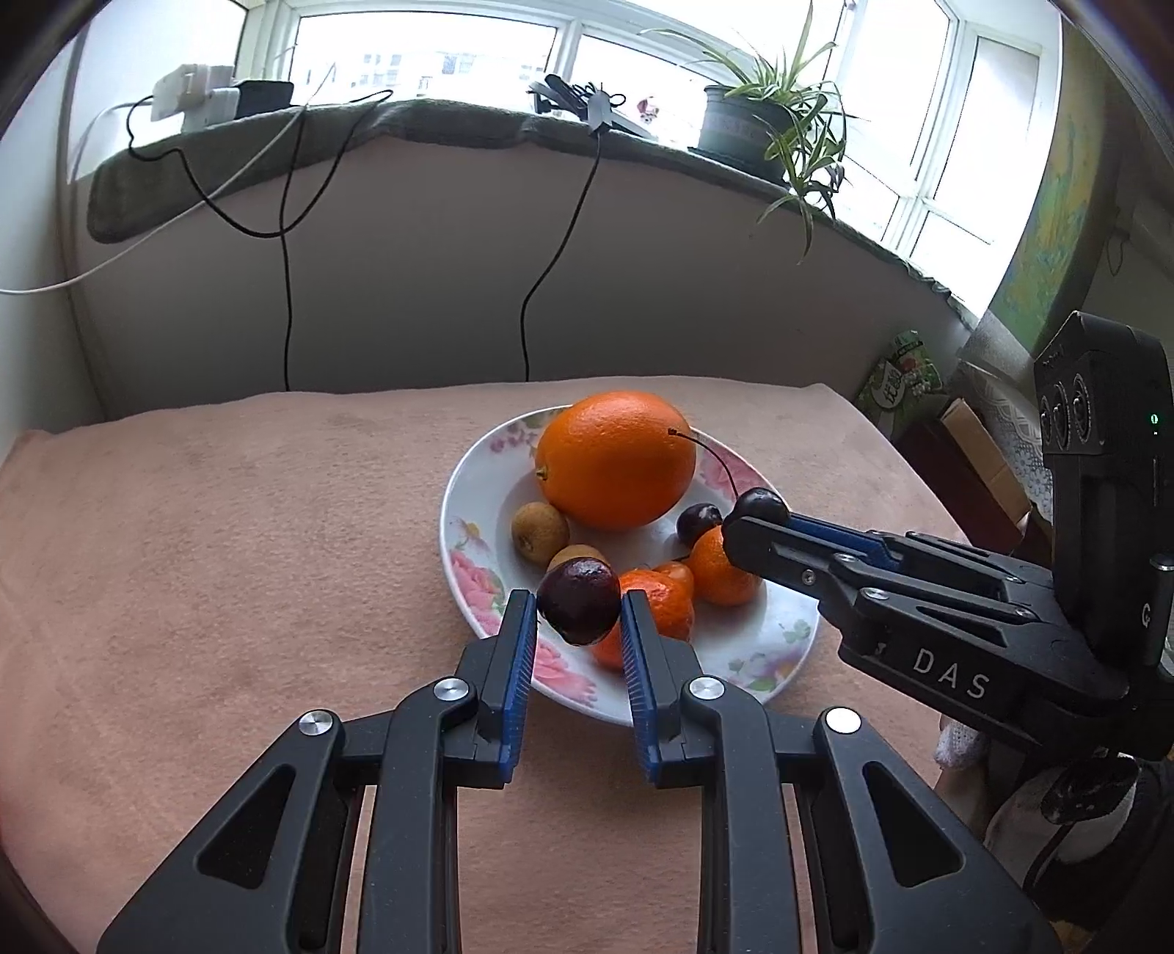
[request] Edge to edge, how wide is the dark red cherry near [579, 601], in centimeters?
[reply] 2.2 centimeters
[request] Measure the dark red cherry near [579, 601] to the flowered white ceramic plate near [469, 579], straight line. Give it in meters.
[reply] 0.062 meters
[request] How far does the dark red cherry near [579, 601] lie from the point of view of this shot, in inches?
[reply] 4.5 inches
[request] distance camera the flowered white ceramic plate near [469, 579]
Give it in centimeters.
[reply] 16.2 centimeters
